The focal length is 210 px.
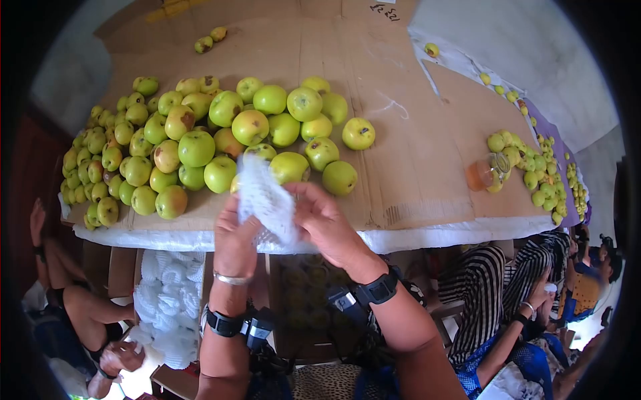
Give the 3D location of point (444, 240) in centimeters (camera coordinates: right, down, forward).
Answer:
(26.8, 7.1, 37.1)

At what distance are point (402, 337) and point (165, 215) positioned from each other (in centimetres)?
43.2

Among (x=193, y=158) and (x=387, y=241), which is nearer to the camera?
(x=193, y=158)

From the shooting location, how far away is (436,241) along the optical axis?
1.207ft

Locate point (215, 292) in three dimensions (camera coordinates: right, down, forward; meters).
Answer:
(-0.127, 0.106, 0.215)

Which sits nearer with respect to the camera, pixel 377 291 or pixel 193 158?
pixel 377 291

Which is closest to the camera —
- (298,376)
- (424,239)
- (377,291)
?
(377,291)

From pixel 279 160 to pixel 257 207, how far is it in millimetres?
122

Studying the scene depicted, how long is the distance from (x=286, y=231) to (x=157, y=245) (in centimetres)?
32.0

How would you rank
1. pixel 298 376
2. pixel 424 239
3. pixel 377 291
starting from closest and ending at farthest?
pixel 377 291 → pixel 298 376 → pixel 424 239

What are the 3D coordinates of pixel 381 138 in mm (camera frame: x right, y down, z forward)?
(135, -148, 410)

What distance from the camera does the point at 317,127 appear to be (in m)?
0.350

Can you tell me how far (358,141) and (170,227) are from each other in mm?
399

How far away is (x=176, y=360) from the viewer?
1.137 feet

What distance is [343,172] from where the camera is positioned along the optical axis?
0.326 meters

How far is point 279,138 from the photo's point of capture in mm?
339

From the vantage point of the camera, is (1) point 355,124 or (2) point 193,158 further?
(1) point 355,124

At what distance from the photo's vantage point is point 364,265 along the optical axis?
0.777ft

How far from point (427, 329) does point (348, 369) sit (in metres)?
0.146

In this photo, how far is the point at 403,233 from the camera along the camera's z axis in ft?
1.197

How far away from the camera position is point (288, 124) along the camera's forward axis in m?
0.336

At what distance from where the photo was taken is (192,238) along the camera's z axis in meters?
0.336

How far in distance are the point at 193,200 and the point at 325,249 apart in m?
0.271
